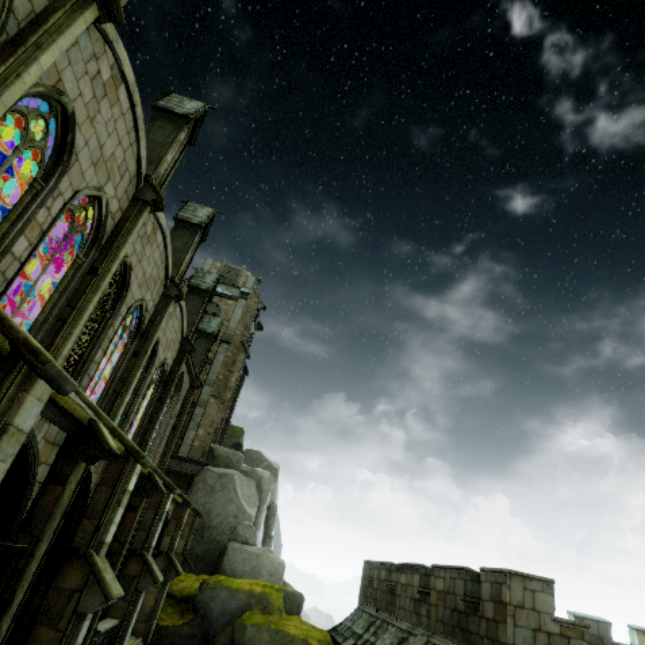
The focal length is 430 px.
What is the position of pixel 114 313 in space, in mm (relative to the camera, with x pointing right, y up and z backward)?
(-7088, 310, -15459)

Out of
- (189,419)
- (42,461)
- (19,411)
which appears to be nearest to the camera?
(19,411)

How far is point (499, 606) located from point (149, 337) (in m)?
15.5

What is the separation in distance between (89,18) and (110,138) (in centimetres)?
332

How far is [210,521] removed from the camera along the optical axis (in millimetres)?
28143

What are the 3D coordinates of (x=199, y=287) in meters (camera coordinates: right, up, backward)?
(-7.22, 2.07, -26.44)

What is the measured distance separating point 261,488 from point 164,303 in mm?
20122

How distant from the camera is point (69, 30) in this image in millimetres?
8732

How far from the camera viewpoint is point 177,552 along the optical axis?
2542 centimetres

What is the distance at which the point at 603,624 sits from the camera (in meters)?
22.9

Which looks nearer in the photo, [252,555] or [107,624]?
[107,624]

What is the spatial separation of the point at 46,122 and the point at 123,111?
9.62 ft

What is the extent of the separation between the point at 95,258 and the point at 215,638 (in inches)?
692

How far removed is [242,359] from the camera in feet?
118

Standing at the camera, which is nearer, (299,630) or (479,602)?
(479,602)

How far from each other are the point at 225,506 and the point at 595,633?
22.7 metres

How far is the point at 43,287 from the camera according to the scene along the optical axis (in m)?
12.4

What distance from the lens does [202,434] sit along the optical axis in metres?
32.0

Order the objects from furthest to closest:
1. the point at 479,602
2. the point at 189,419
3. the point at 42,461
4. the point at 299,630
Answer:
the point at 189,419 > the point at 299,630 > the point at 479,602 > the point at 42,461

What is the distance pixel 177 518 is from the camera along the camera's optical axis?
20890 millimetres

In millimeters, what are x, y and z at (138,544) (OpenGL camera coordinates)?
(-6125, -7491, -15061)

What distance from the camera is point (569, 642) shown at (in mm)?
9979

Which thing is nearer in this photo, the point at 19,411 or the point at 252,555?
the point at 19,411
